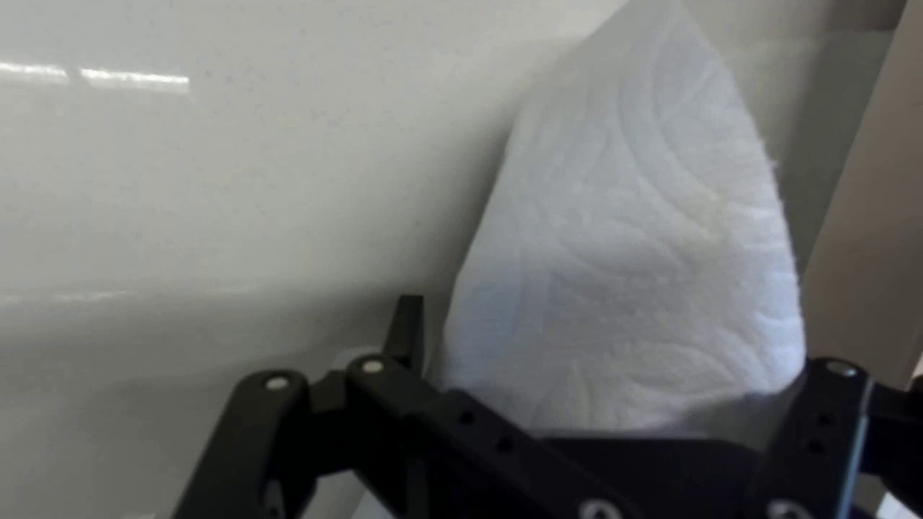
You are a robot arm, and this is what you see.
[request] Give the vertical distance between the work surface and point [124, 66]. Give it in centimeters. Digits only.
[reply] 0.0
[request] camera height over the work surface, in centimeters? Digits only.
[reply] 14.1
